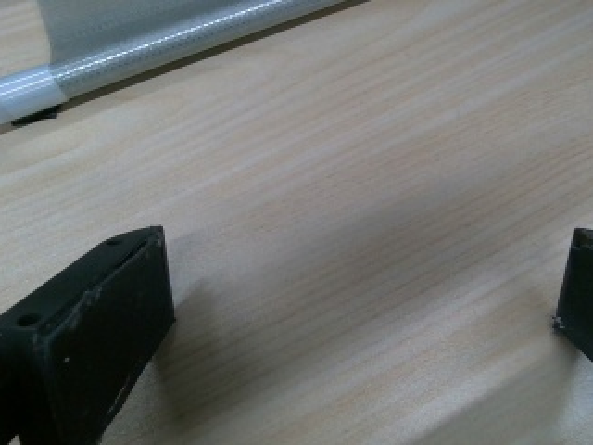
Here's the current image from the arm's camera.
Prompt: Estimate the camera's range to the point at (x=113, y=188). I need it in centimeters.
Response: It's roughly 12.9 cm from the lens.

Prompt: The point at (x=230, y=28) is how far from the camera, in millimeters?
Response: Its depth is about 140 mm.

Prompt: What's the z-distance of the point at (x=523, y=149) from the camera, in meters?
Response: Approximately 0.125 m.

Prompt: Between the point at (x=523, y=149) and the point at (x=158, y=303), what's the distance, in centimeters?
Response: Best guess: 11.7 cm.

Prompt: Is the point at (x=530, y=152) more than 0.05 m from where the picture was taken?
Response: Yes

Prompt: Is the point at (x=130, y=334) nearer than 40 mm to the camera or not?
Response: No

